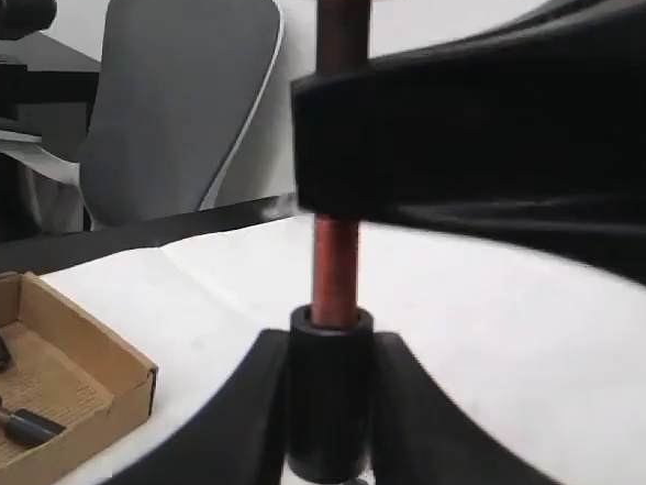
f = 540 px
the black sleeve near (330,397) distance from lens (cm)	10
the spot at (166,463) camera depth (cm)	7
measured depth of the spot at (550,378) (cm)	49
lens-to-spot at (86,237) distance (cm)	57
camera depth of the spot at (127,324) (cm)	45
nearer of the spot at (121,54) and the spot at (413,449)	spot at (413,449)
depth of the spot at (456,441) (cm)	8
